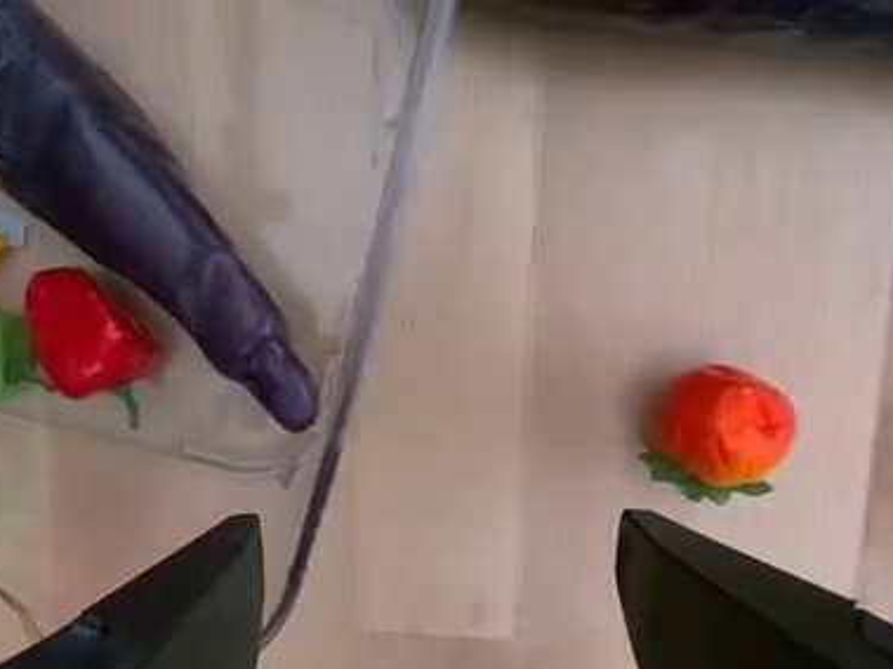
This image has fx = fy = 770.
How wide do my fingers need to spread to hold the small red pepper? About 2.7 cm across.
Need depth of the small red pepper from the camera. I'd say 20.8 cm.
What is the depth value of the eggplant? The camera is 18.4 cm from the eggplant.
How distant is the small orange fruit at x=722, y=425 from the eggplant at x=67, y=154? Just about 17.1 cm.
What's the camera's distance to the small orange fruit? The depth is 18.6 cm.
